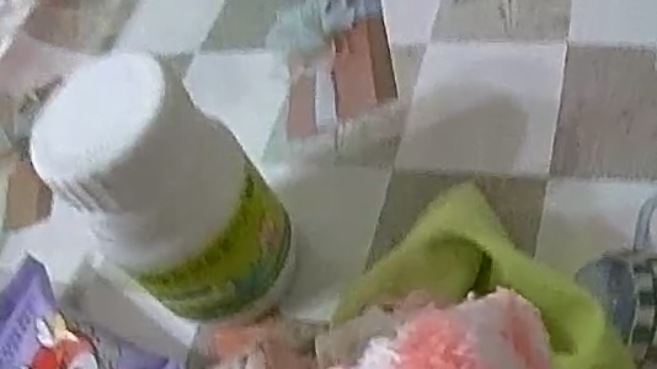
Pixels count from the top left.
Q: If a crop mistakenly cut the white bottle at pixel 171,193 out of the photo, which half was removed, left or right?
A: left
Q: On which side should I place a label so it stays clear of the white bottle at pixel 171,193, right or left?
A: right
